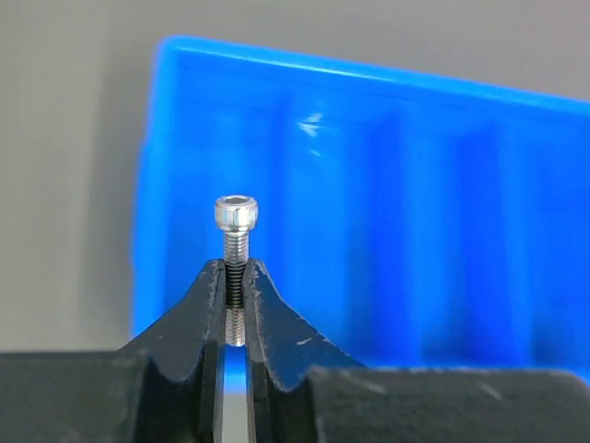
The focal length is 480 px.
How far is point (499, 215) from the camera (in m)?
0.35
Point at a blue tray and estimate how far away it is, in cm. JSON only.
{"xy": [435, 228], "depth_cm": 38.3}
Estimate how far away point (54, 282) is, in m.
0.32
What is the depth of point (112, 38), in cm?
36.4
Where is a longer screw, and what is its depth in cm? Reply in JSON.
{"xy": [234, 210], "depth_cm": 12.4}
